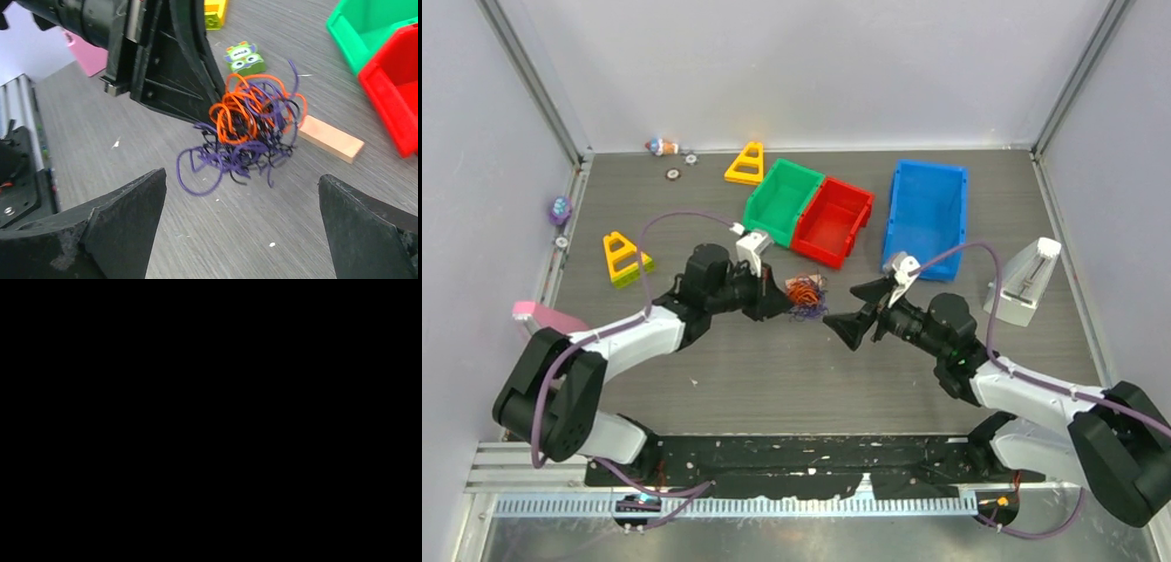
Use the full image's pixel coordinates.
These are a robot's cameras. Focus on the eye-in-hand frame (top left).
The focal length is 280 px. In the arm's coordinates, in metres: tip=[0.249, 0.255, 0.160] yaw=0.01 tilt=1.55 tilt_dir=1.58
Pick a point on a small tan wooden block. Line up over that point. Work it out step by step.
Small tan wooden block: pixel (330, 139)
Spot straight below the gripper: (279, 257)
Error right in the picture ≈ 0.068 m
Error up in the picture ≈ 0.116 m
Picture right, in the arm's axes = (cos(yaw), sin(yaw)) = (cos(0.01), sin(0.01)) = (1.000, 0.010)
Picture up, in the arm's axes = (-sin(yaw), cos(yaw)) = (-0.010, 1.000)
Move = error right · picture right + error up · picture up = 0.068 · (1.000, 0.010) + 0.116 · (-0.010, 1.000) = (0.067, 0.117) m
Goal = tip + move = (0.249, 0.255) + (0.067, 0.117) = (0.316, 0.372) m
Length of the move = √(0.067² + 0.117²) = 0.135 m
Already lined up (within 0.02 m)? 0.135 ≥ 0.02, so no
